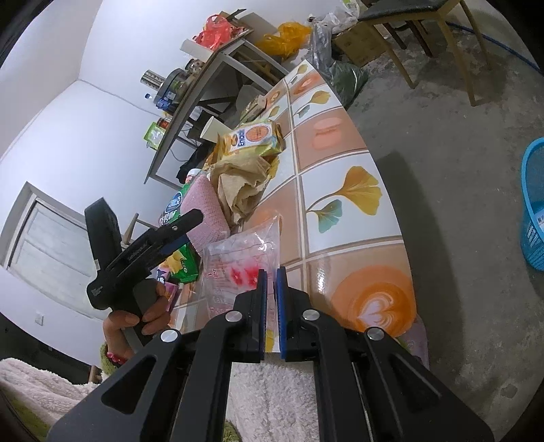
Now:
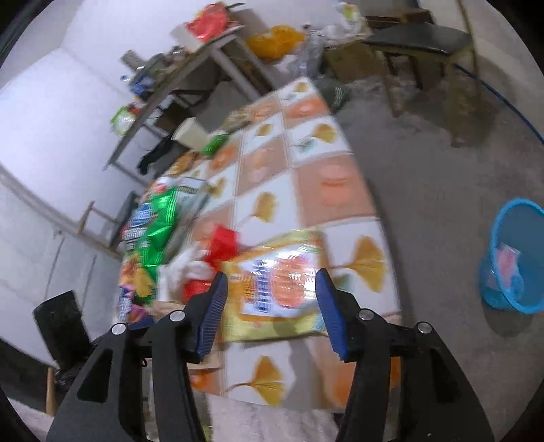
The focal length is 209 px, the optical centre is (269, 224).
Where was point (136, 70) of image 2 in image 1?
[158, 87]
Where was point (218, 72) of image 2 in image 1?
[239, 78]
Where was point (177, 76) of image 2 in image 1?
[197, 86]
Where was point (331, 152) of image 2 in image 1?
[325, 110]
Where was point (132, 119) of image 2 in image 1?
[163, 133]
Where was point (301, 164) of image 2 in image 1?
[299, 125]
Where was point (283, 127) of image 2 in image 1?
[288, 104]
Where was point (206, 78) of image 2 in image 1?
[230, 85]
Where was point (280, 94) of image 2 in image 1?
[286, 79]
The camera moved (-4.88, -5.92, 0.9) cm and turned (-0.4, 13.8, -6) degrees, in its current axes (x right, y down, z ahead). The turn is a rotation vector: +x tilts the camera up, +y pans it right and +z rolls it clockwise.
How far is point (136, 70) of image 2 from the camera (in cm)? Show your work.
Same point in image 1: (158, 87)
Lens distortion: too large to triangulate
Depth ≈ 74.2 cm
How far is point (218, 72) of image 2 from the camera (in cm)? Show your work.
Same point in image 1: (239, 78)
Lens distortion: too large to triangulate
Depth ≈ 145.9 cm
